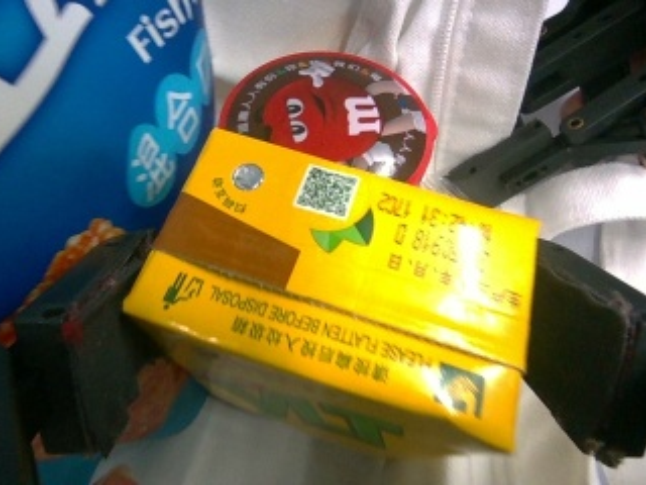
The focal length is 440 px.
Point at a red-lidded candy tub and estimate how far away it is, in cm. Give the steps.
Location: (326, 108)
Edges: (243, 78), (437, 135)
Size in pixels = √((437 − 243)² + (135 − 78)²) = 202 px
True size ≈ 6.1 cm
Distance = focal length × true size ÷ size in pixels = 440 × 6.1 ÷ 202 = 13.3 cm
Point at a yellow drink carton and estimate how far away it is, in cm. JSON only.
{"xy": [332, 304], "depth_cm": 6.3}
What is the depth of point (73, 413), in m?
0.062
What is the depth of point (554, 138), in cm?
15.9
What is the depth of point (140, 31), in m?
0.083
